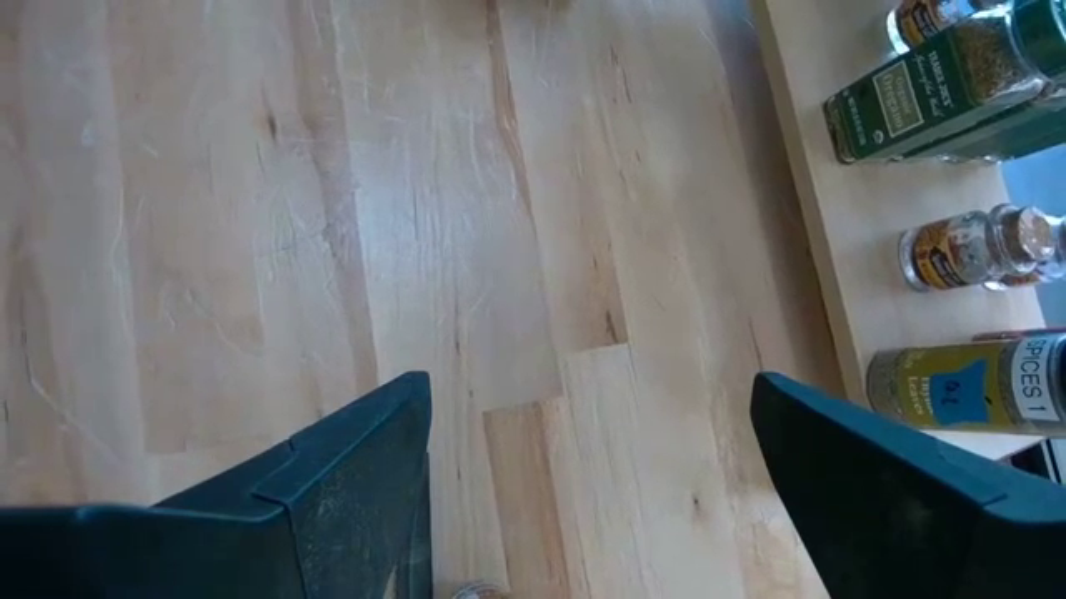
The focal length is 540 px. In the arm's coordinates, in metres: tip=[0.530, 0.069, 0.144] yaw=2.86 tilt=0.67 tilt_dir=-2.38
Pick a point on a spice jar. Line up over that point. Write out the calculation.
Spice jar: at (978, 247)
Where the gripper would land: (443, 403)
Error right in the image ~ 0.272 m
Error up in the image ~ 0.083 m
Image right, in the arm's axes = (cos(yaw), sin(yaw)) = (cos(2.86), sin(2.86)) = (-0.961, 0.278)
Image up, in the arm's axes = (-sin(yaw), cos(yaw)) = (-0.278, -0.961)
Move = error right * image right + error up * image up = 0.272 * (-0.961, 0.278) + 0.083 * (-0.278, -0.961) = (-0.284, -0.004) m
Goal = tip + move = (0.530, 0.069) + (-0.284, -0.004) = (0.246, 0.065) m
Length of the move = sqrt((-0.284)**2 + (-0.004)**2) = 0.284 m
Lined up before the move (within 0.02 m)? 0.284 >= 0.02, so no
